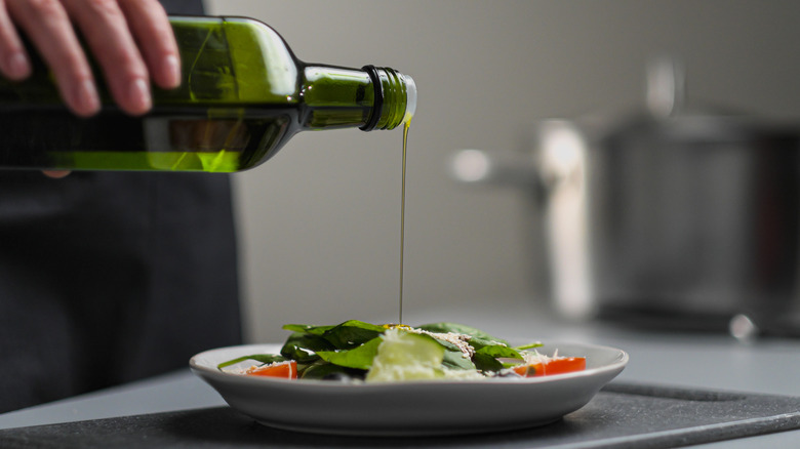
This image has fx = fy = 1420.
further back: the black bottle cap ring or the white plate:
The black bottle cap ring.
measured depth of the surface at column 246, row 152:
73.8 cm.
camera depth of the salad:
64.9 cm.
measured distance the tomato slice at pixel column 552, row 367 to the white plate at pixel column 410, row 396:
11.9 cm.
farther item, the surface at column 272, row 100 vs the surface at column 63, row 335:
The surface at column 63, row 335.
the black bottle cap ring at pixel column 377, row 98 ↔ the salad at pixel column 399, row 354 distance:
15.8 cm.
